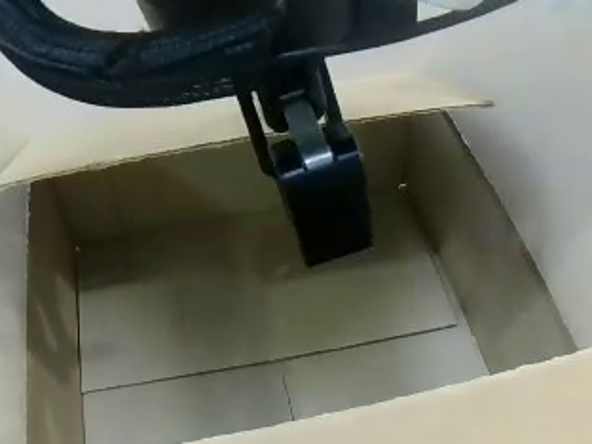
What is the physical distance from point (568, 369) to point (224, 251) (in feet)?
0.94

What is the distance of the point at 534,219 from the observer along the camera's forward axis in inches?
12.92

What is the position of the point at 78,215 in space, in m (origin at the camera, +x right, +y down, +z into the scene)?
(-0.150, -0.006, 0.459)

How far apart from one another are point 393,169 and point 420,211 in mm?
36

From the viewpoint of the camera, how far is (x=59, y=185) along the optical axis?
0.44 meters

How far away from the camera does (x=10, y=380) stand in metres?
0.28

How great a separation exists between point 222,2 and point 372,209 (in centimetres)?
33.1

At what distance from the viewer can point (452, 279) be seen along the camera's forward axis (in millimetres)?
445

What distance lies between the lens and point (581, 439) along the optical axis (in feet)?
0.70

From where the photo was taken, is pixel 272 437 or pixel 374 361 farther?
pixel 374 361

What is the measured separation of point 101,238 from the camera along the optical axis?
0.48 meters

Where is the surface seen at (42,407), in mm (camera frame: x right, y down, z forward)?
(-122, 89, 306)

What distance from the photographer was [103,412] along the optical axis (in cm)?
38.2

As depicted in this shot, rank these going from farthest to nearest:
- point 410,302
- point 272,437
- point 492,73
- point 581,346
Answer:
1. point 410,302
2. point 492,73
3. point 581,346
4. point 272,437

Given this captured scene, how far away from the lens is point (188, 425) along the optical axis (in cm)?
37.7

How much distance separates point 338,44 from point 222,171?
0.854 feet

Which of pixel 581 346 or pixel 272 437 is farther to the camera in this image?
pixel 581 346

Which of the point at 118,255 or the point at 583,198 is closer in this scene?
the point at 583,198

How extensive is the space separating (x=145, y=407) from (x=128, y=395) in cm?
1.4

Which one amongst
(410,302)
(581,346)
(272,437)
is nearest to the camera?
(272,437)

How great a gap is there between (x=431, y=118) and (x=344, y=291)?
4.93 inches

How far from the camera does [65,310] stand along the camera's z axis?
40.2 cm

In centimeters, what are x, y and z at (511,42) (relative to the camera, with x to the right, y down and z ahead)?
(11.7, -9.7, 34.9)
